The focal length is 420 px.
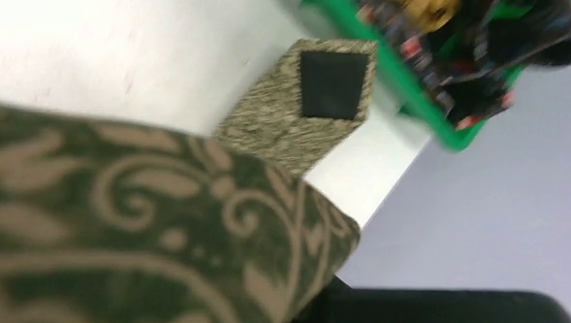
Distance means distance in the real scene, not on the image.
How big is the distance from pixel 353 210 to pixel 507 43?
0.674ft

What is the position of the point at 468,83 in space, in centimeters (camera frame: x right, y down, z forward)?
(15.8, -6.7, 36.9)

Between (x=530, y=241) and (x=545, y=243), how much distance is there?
0.039ft

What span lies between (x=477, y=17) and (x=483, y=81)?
0.060 m

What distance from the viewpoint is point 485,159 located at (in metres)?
0.459

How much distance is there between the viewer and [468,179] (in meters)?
0.458

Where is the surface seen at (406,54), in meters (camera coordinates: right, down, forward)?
(0.092, -0.081, 0.325)

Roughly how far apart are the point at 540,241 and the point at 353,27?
0.261m

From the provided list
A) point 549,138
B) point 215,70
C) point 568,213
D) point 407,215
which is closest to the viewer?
point 215,70

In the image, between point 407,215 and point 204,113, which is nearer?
point 204,113

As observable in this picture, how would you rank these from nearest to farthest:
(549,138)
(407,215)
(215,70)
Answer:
(215,70) < (549,138) < (407,215)

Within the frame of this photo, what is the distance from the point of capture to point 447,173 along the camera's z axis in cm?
47.8

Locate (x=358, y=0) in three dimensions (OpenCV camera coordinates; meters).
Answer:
(0.054, -0.119, 0.313)

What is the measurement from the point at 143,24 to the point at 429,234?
1.141ft

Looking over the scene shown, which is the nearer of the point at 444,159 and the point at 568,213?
the point at 568,213

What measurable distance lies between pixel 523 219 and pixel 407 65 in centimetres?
19.7

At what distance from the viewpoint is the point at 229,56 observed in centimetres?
31.8

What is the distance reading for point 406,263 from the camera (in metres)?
0.453

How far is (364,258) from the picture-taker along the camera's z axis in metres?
0.487

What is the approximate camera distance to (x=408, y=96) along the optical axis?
13.59 inches

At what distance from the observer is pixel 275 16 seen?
1.073 feet

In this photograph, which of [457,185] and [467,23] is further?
[457,185]

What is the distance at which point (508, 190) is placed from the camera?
1.396 feet
